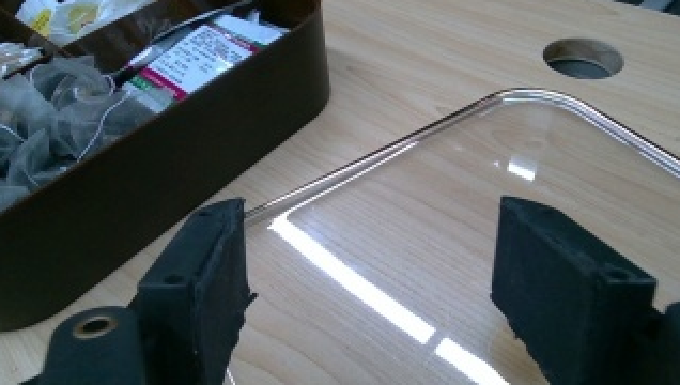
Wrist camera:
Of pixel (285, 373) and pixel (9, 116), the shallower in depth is pixel (285, 373).
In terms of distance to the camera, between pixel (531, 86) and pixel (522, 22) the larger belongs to pixel (522, 22).
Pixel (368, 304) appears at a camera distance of 21 centimeters.
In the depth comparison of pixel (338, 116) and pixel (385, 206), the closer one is pixel (385, 206).
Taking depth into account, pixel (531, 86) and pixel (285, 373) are 23 centimeters apart.
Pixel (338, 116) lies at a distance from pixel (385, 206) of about 8 centimeters.
